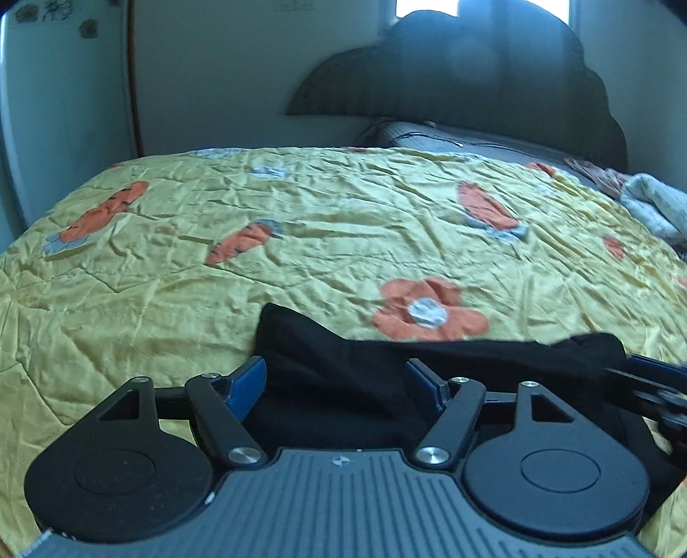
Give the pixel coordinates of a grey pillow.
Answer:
(430, 133)

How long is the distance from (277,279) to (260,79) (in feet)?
4.19

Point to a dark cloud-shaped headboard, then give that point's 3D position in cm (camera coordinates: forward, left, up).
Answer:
(472, 73), at (110.5, -59.4, 95.9)

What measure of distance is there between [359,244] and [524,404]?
0.27 m

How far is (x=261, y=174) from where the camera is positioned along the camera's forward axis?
49.6 centimetres

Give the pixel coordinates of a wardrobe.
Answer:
(65, 107)

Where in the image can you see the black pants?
(344, 369)

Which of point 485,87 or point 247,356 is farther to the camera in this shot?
point 485,87

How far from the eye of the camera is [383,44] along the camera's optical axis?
1.06m

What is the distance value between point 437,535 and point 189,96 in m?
1.60

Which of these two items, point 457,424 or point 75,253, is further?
point 75,253

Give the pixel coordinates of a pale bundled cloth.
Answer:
[657,206]

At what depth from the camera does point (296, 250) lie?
0.32 meters

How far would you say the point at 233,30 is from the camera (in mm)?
990

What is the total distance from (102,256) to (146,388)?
0.30 m

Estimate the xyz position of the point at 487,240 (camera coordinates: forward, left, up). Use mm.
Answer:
(359, -180, 58)

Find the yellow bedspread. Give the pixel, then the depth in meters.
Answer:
[301,241], 0.335 meters

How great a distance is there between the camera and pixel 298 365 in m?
0.18

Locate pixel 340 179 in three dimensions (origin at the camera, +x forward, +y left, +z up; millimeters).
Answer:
(480, 0, 169)

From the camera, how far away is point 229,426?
7.1 cm

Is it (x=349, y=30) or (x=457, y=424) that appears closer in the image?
(x=457, y=424)

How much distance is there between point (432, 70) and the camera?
1.11 meters

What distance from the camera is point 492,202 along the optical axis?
462mm
